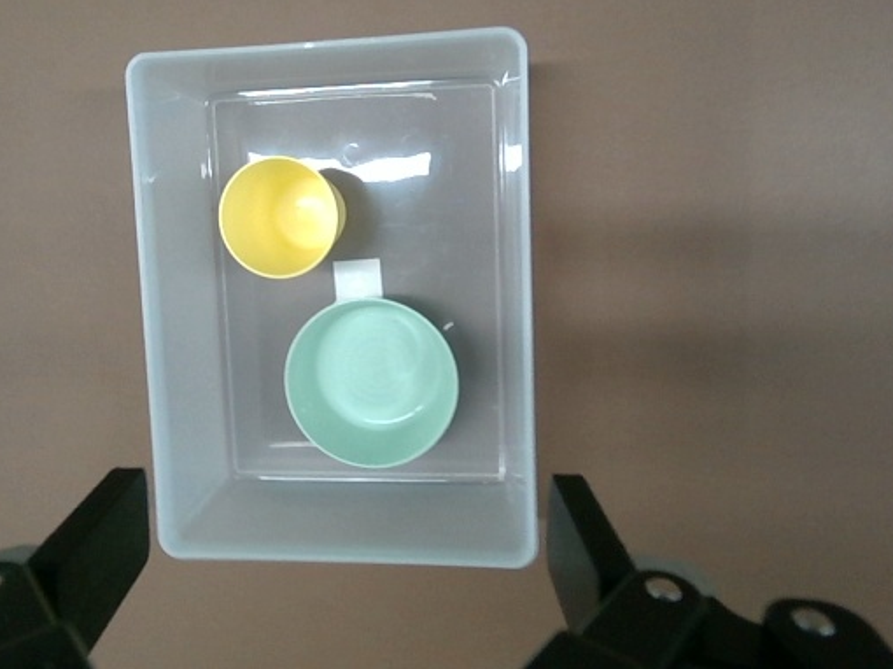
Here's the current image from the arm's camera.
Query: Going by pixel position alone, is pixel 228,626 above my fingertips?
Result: No.
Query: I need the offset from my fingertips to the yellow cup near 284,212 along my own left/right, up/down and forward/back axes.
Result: Left by 7.1 cm; up by 6.4 cm; forward by 34.9 cm.
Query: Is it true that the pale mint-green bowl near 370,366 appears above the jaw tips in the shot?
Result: Yes.
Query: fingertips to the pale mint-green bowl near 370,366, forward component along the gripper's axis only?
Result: About 34.6 cm.
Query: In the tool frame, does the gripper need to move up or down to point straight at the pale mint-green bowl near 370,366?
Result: Down.
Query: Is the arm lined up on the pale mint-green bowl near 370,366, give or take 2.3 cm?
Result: No.
